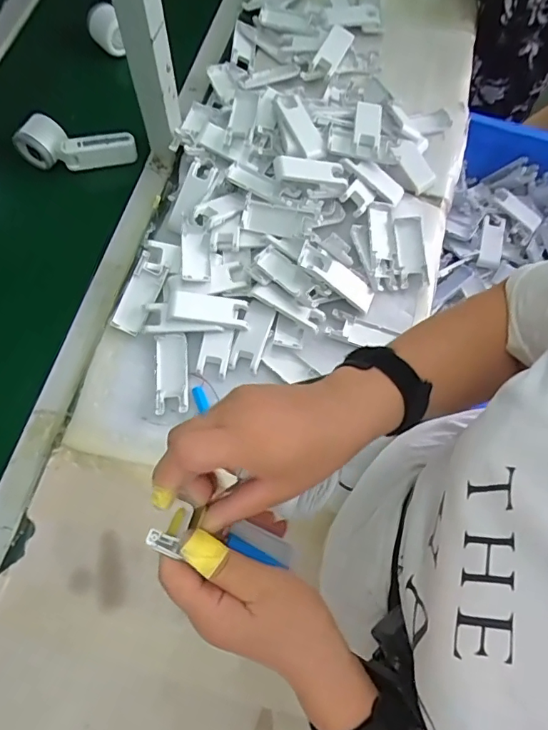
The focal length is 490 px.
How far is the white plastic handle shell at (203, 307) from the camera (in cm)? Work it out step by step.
Opposite edges: (168, 311), (247, 324)
Real size ≈ 10.5 cm
Size in the image = √((247 - 168)² + (324 - 311)²) = 80 px
Depth = focal length × real size / size in the image = 490 × 10.5 / 80 = 64.3 cm
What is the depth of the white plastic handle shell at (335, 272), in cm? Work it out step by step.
Opposite edges: (301, 250), (371, 303)
Real size ≈ 12.0 cm
Size in the image = √((371 - 301)² + (303 - 250)²) = 88 px
Depth = focal length × real size / size in the image = 490 × 12.0 / 88 = 66.8 cm
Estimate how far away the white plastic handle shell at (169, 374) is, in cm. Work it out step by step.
Opposite edges: (164, 334), (164, 414)
Real size ≈ 10.1 cm
Size in the image = 414 - 334 = 80 px
Depth = focal length × real size / size in the image = 490 × 10.1 / 80 = 61.9 cm
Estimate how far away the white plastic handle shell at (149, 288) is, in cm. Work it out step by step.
Opposite edges: (167, 243), (125, 333)
Real size ≈ 13.0 cm
Size in the image = √((167 - 125)² + (333 - 243)²) = 99 px
Depth = focal length × real size / size in the image = 490 × 13.0 / 99 = 64.3 cm
